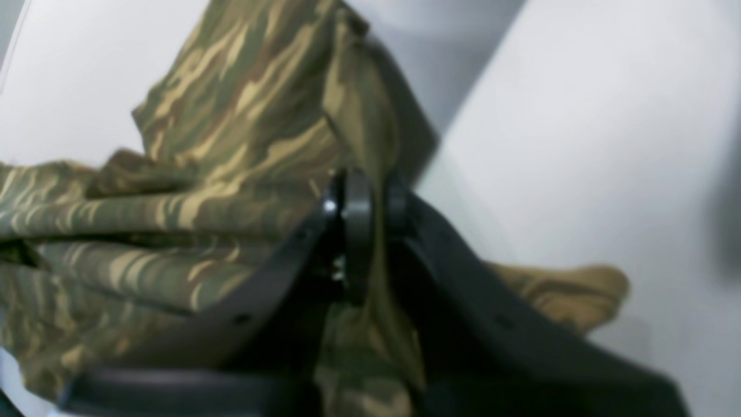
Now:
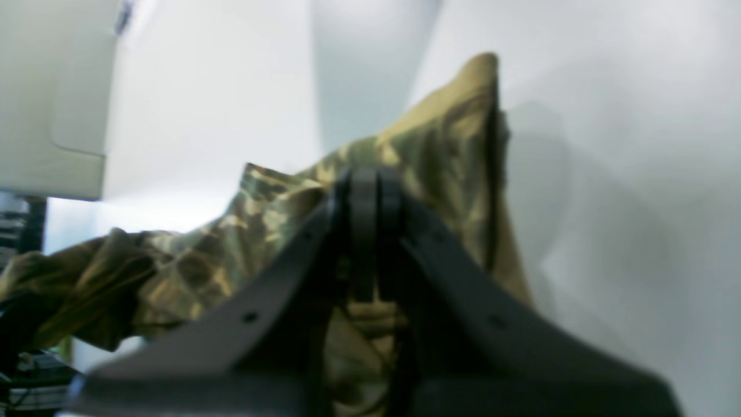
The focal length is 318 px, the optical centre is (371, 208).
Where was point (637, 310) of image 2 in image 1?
out of view
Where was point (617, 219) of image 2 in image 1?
out of view
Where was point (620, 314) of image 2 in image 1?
out of view
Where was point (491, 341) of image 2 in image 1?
on the gripper
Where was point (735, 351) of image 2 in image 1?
out of view
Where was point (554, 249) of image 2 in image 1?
out of view
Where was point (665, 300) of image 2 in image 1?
out of view
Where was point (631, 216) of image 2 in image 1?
out of view
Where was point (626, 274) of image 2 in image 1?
out of view
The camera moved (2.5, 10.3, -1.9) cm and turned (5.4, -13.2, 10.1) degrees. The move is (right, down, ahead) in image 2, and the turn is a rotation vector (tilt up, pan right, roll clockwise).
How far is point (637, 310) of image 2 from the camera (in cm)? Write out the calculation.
Match in image 1: out of view, so can't triangulate
Depth ≈ 12.5 cm
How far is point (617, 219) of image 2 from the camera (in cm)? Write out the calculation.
Match in image 1: out of view, so can't triangulate
Depth ≈ 13.1 cm
